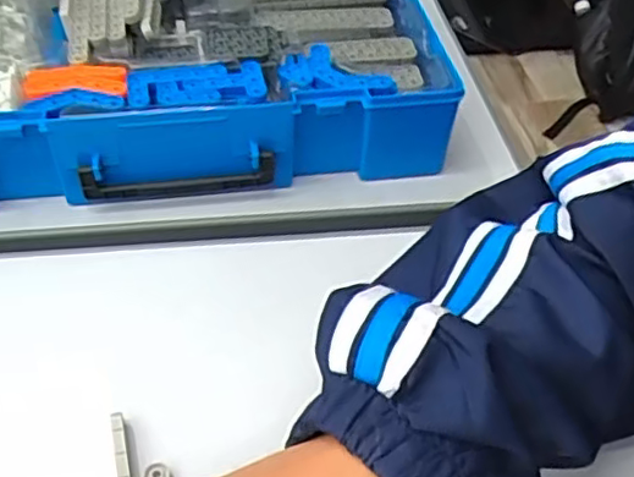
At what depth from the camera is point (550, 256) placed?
34.3 cm

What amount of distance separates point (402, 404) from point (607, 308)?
0.12 m

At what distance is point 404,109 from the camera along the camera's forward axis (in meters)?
0.45

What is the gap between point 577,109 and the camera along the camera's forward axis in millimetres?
1564

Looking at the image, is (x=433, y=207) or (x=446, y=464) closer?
(x=446, y=464)

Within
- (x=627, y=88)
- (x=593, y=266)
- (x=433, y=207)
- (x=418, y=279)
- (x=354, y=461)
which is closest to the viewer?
(x=354, y=461)

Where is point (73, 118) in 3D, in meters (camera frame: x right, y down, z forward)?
(-0.141, -0.070, 0.413)

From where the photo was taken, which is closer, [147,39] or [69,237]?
[69,237]

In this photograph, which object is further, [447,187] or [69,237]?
[447,187]

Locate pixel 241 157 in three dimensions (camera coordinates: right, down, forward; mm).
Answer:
(-47, -50, 445)

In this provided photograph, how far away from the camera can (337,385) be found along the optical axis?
0.888ft

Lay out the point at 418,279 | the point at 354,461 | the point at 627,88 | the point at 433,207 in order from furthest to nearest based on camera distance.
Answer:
the point at 627,88
the point at 433,207
the point at 418,279
the point at 354,461

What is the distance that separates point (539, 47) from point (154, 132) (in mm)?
1429

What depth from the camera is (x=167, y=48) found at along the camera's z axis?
499mm

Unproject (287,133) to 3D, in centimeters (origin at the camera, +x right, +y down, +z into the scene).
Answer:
(-1.8, -6.3, 44.0)

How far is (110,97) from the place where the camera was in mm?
432

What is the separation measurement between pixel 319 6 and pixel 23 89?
22.4 cm

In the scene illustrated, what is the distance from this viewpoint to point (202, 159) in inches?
17.47

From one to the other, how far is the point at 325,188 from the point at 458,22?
1331 mm

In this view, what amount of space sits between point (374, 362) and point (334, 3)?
349 mm

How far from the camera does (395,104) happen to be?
441mm

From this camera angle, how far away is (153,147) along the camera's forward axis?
0.43m

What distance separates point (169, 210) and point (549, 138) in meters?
1.21
